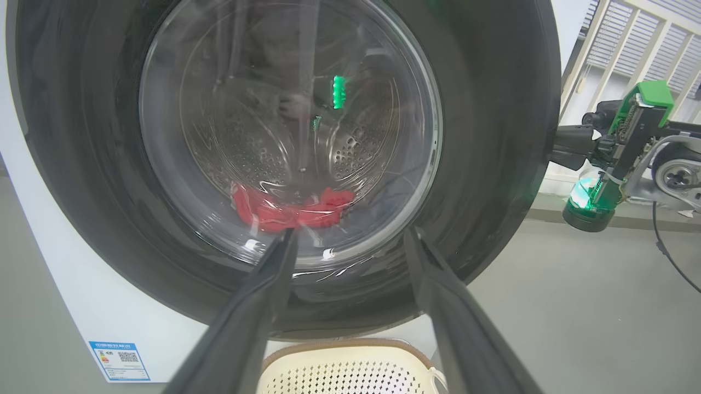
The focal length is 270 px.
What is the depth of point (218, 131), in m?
0.323
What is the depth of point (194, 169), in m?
0.327
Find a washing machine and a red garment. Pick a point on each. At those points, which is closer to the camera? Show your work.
Washing machine: at (222, 121), depth ≈ 31.8 cm
Red garment: at (317, 215), depth ≈ 39.8 cm
Depths: 31.8 < 39.8
Answer: washing machine
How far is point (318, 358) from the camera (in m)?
0.448
